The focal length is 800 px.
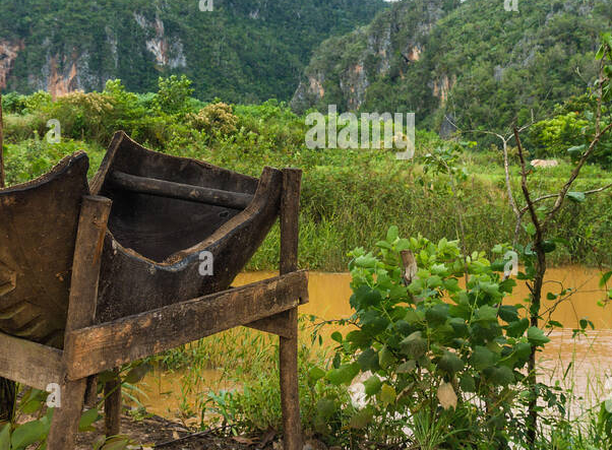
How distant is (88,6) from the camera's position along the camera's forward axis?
119 ft

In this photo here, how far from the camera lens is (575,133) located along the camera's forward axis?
11.7 ft

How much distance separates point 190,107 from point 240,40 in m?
17.0

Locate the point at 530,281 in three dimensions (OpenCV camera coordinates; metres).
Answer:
(0.92, 0.23, 3.23)

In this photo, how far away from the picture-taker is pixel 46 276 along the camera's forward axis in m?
1.49

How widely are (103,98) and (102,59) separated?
55.5 feet

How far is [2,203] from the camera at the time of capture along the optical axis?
1.40 meters

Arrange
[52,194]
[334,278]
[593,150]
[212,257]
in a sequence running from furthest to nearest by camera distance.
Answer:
[334,278], [593,150], [212,257], [52,194]

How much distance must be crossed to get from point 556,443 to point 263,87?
109 ft

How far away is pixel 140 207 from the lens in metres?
2.31

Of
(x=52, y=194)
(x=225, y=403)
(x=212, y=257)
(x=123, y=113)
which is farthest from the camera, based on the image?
(x=123, y=113)

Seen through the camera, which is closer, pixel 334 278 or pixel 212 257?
pixel 212 257

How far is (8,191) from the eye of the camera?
139 centimetres

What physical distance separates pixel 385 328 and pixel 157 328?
5.21 ft

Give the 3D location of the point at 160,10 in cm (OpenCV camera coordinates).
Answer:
(-669, -990, 3676)

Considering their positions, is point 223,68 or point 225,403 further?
point 223,68

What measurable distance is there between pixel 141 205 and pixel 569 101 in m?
2.05

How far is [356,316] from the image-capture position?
3162 millimetres

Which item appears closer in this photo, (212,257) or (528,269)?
(212,257)

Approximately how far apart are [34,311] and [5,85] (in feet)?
127

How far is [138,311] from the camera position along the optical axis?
162 centimetres

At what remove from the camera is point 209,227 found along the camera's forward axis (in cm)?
224

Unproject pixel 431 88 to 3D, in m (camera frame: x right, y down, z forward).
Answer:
(5.41, -5.86, 33.71)
